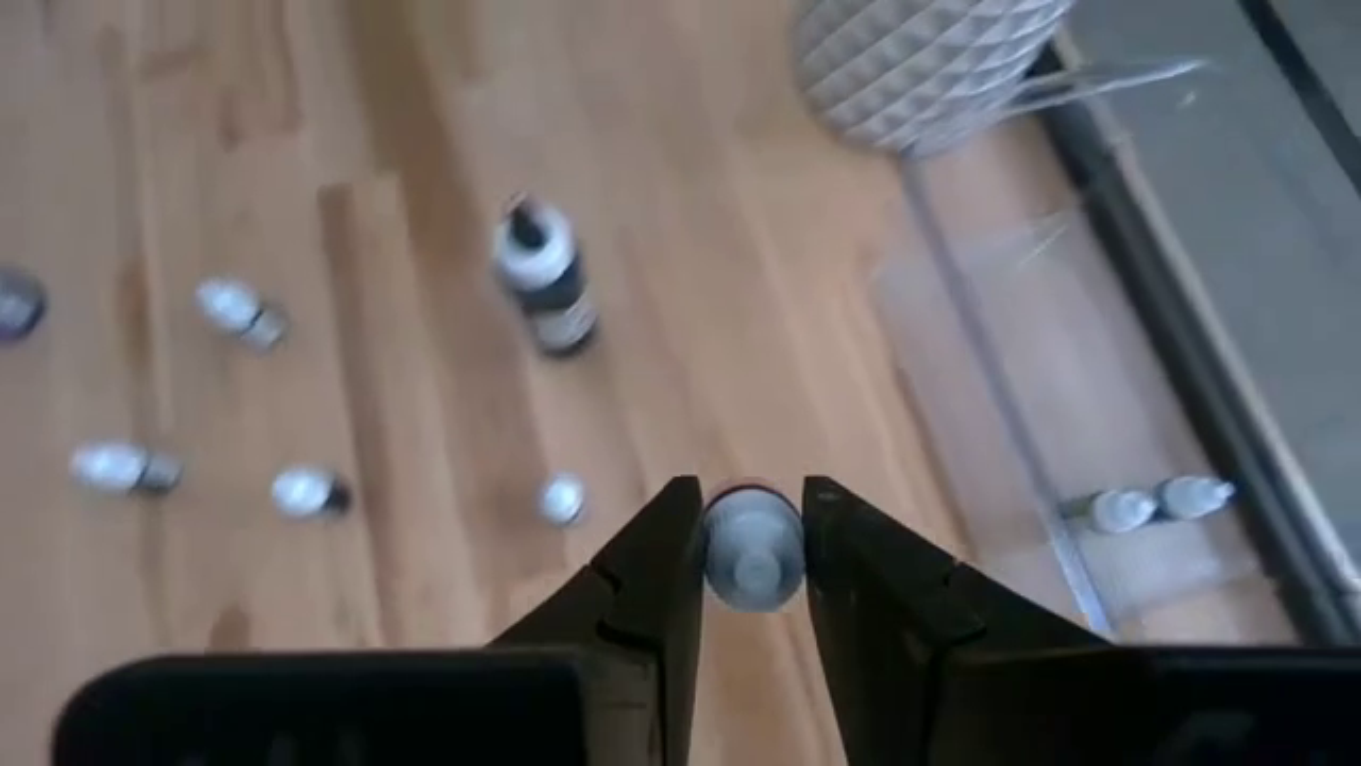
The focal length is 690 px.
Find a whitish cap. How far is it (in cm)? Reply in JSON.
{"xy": [749, 558], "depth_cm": 9.7}
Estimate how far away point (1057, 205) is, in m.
0.384
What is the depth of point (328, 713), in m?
0.036
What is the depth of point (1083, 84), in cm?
39.9
